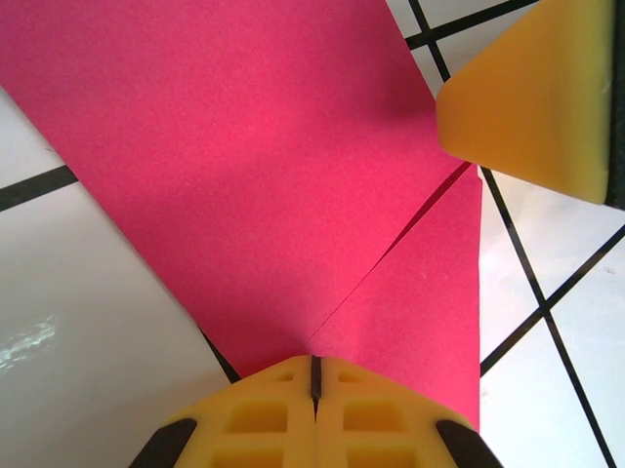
Camera-to-surface at (193, 234) range?
[A] 9 cm
[B] 16 cm
[C] 5 cm
A
Tell me the distance from the viewpoint to the surface at (244, 191).
[A] 14 cm
[B] 6 cm
[C] 9 cm
C
Estimate, in the real 3D scene, the distance from the surface at (380, 338) to the surface at (242, 195).
[A] 5 cm
[B] 3 cm
A
For my depth test, please say which of the surface at (618, 329) and the surface at (287, 190) is the farther object.
[A] the surface at (287, 190)
[B] the surface at (618, 329)
B
Can you tell how much farther the camera is from the surface at (242, 195) than from the surface at (563, 172)?
[A] 1 cm
[B] 3 cm
[C] 2 cm
B
